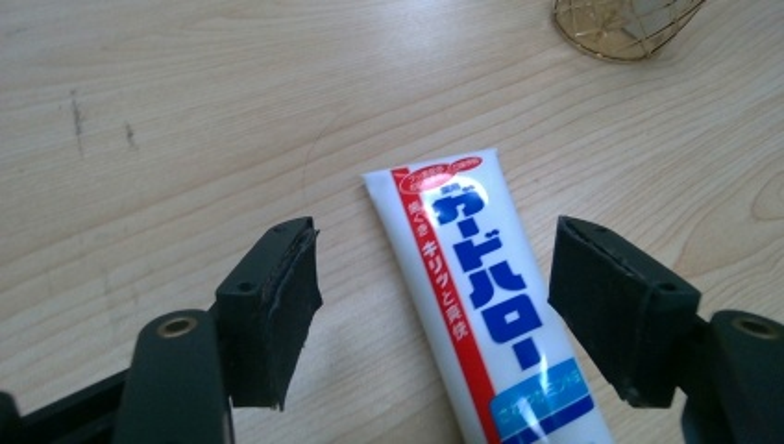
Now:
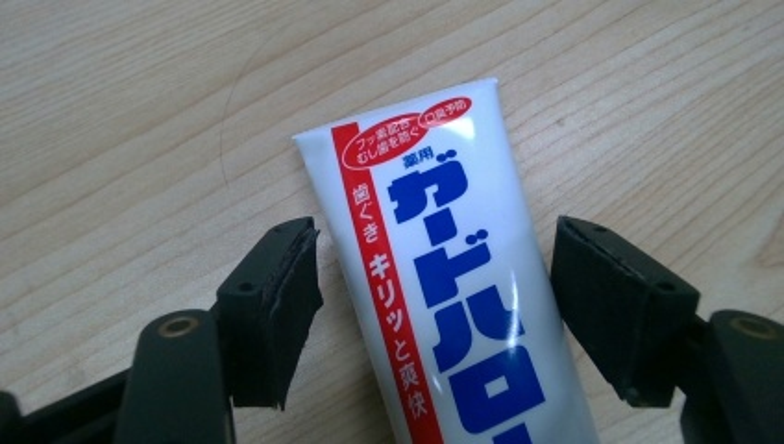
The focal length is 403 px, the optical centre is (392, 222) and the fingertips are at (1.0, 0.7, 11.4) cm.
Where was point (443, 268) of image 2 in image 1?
[472, 251]
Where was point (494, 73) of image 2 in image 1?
[494, 147]
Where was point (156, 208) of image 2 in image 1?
[253, 219]
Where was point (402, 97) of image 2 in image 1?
[433, 156]
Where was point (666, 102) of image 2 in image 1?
[605, 172]
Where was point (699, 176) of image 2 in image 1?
[630, 219]
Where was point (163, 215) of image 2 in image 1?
[258, 224]
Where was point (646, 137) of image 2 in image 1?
[593, 193]
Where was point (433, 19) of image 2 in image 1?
[451, 113]
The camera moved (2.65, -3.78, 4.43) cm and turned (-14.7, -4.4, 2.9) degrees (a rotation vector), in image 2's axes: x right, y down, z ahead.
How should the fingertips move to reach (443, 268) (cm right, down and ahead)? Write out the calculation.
In image 1: (472, 251)
Lens distortion: small
Corrected for the turn = (472, 251) rotated by (14.7, 4.4, -2.9) degrees = (505, 141)
Shift in y = 141 − 268 = -127 px
Pixels from centre = 141 − 222 = -81 px
Depth = (focal length × move down − pixels from centre × move ahead) / shift = (403 × (-3.78) − (-81) × 4.43) / (-127) = (-1523.34 − (-358.83)) / (-127) = -1164.51 / (-127) = 9.2 cm
Right of the camera = (x − centre x) × depth / focal length = (443 − 392) × 9.2 / 403 = 1.2 cm
Down from the camera = (y − centre y) × depth / focal length = (268 − 222) × 9.2 / 403 = 1.1 cm
From the fingertips = (right, down, depth) − fingertips = (1.2, 1.1, 9.2) − (1.0, 0.7, 11.4) = (0.2, 0.4, -2.2) cm
Between the fingers? yes
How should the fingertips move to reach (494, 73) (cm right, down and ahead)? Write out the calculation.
In image 1: (494, 147)
Lens distortion: small
Corrected for the turn = (494, 147) rotated by (14.7, 4.4, -2.9) degrees = (531, 22)
Shift in y = 22 − 73 = -51 px
Pixels from centre = 22 − 222 = -200 px
Depth = (focal length × move down − pixels from centre × move ahead) / shift = (403 × (-3.78) − (-200) × 4.43) / (-51) = (-1523.34 − (-886)) / (-51) = -637.34 / (-51) = 12.5 cm
Right of the camera = (x − centre x) × depth / focal length = (494 − 392) × 12.5 / 403 = 3.2 cm
Down from the camera = (y − centre y) × depth / focal length = (73 − 222) × 12.5 / 403 = -4.6 cm
From the fingertips = (right, down, depth) − fingertips = (3.2, -4.6, 12.5) − (1.0, 0.7, 11.4) = (2.2, -5.3, 1.1) cm
Between the fingers? no
